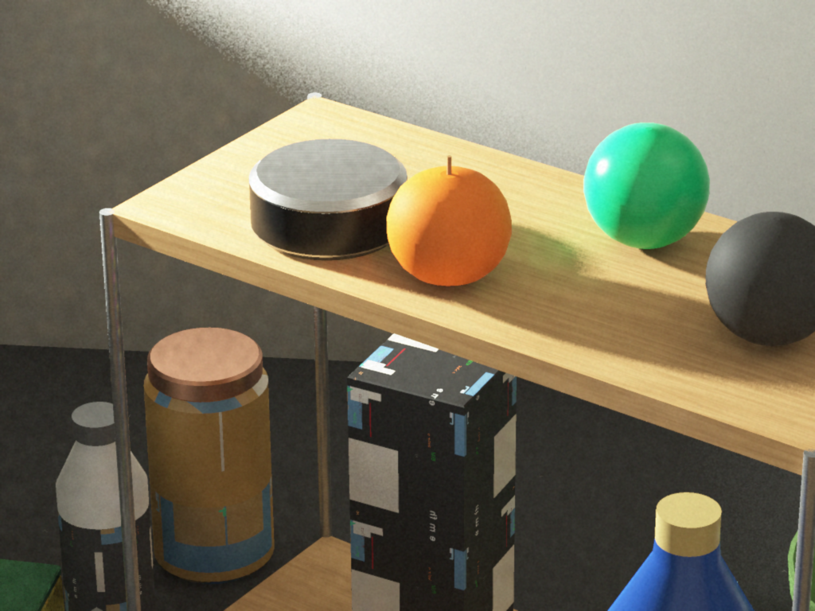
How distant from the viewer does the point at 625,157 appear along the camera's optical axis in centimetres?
143.6

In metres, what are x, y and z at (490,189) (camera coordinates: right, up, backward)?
(0.043, 0.059, -1.417)

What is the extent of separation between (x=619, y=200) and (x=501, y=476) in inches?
9.35

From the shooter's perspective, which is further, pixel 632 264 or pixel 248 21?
pixel 248 21

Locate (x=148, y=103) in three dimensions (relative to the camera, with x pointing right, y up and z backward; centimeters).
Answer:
(-18.2, 14.2, -194.2)

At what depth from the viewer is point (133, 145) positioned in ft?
6.430

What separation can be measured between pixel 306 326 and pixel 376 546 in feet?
1.404

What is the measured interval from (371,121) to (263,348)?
1.453 ft

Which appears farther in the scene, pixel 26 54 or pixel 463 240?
pixel 26 54

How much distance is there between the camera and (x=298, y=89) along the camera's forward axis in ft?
6.314

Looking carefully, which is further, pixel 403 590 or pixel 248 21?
pixel 248 21

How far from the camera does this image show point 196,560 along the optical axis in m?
1.760

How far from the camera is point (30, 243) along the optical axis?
6.586 ft

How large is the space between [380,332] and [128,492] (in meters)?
0.444

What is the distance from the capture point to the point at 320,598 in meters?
1.735

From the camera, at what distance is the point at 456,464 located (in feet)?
5.101

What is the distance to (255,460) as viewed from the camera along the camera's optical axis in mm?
1740
